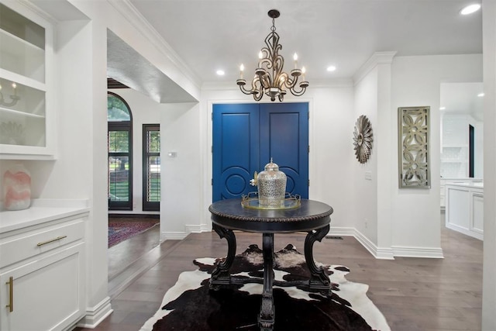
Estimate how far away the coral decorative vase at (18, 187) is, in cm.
155.1
